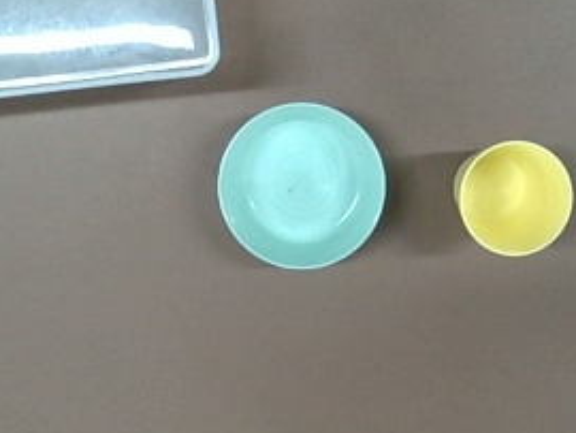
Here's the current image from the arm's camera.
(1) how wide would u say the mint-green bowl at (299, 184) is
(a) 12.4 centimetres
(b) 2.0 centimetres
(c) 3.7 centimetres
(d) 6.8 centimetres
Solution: a
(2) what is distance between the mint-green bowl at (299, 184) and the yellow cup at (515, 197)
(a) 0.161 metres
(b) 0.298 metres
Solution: a
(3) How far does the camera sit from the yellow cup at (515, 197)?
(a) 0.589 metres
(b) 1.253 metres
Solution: a
